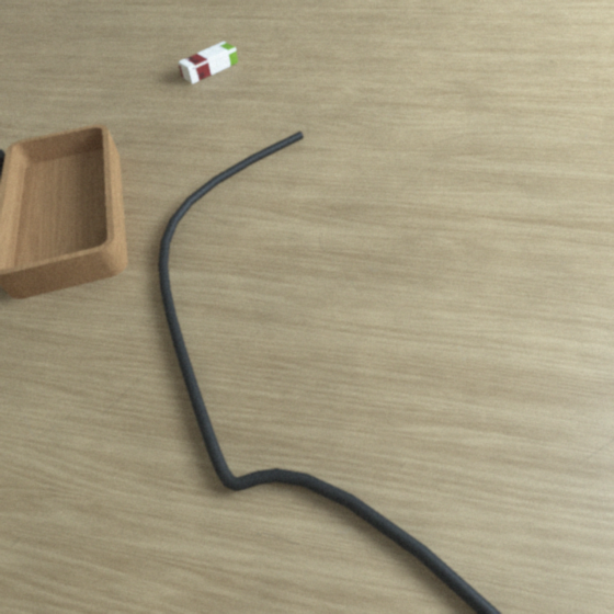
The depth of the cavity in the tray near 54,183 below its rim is 0.7 inches.
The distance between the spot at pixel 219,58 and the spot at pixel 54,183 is 7.8 inches.
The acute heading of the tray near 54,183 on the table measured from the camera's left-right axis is 74°.
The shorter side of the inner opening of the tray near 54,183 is 2.6 inches.
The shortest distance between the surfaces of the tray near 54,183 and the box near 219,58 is 4.3 inches.
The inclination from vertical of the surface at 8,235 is 0°.
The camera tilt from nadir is 37°.
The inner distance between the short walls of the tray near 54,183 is 5.3 inches.
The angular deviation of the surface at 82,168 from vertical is 90°.
